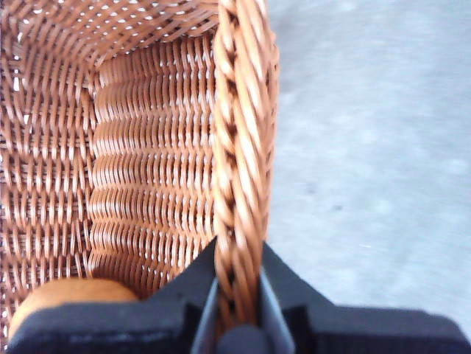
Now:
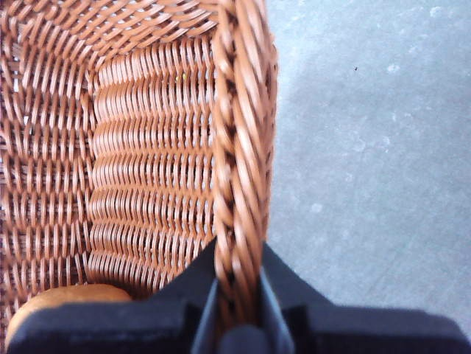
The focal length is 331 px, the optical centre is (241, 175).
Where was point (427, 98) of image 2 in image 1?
out of view
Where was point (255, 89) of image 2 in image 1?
moved
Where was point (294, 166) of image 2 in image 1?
[420, 95]
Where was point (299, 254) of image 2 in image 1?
[419, 235]
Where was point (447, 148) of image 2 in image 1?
out of view
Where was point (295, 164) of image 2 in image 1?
[422, 91]
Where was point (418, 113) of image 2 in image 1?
out of view
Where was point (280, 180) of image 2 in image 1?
[392, 118]
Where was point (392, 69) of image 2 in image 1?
out of view
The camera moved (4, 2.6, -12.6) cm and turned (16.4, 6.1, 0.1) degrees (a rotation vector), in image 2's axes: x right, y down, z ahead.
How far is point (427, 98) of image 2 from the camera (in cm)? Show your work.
Match in image 1: out of view, so can't triangulate
Depth: about 35.6 cm
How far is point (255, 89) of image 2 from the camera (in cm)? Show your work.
Match in image 1: it moved, so can't triangulate
Depth: about 9.1 cm
